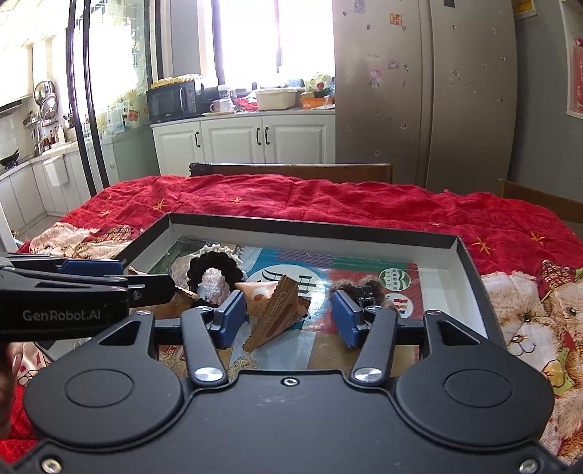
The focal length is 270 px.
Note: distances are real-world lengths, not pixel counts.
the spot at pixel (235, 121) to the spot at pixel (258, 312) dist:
1.66 metres
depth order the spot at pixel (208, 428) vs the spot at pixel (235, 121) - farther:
the spot at pixel (235, 121)
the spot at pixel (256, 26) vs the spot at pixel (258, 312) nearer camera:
the spot at pixel (258, 312)
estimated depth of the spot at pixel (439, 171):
1.12 metres
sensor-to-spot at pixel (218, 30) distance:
1.71 metres
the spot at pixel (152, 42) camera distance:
1.64 metres
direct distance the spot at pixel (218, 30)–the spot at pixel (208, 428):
2.42 metres
